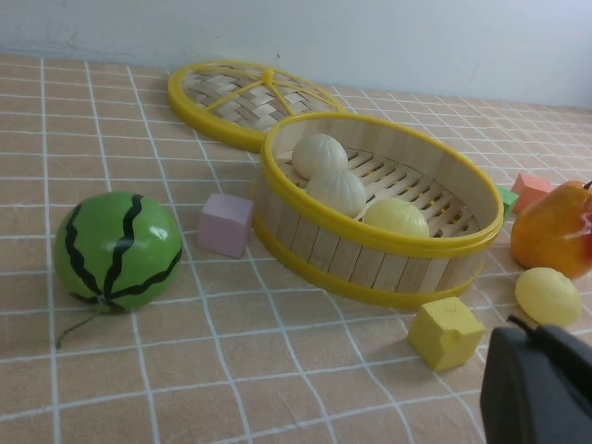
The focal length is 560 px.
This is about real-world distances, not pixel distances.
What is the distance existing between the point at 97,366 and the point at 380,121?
14.81 inches

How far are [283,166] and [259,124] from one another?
4.15 inches

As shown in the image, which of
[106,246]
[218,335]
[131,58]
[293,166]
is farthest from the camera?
[131,58]

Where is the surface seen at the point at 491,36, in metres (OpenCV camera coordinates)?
(0.315, -0.300, 0.897)

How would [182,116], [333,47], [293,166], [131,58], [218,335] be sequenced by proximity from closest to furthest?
[218,335]
[293,166]
[182,116]
[131,58]
[333,47]

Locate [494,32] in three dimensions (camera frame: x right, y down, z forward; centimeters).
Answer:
(31.8, -30.4, 89.4)

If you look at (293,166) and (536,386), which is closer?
(536,386)

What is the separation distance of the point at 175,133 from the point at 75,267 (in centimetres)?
29.0

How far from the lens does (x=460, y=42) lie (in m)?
0.882

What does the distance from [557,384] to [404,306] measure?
0.350 metres

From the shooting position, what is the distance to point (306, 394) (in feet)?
1.132

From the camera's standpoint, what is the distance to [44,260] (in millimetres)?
389

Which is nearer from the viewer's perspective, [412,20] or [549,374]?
[549,374]

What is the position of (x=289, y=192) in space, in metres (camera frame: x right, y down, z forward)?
(-0.005, -0.022, 0.424)

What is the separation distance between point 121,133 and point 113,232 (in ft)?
0.853

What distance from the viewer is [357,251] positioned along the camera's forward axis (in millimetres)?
411

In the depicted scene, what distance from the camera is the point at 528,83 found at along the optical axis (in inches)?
38.93

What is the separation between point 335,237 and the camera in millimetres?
411

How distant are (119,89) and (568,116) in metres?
0.790

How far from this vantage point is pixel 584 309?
1.633ft

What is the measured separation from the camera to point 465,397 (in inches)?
14.76

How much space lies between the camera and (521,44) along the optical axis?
0.930 m

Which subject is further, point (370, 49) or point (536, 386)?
point (370, 49)
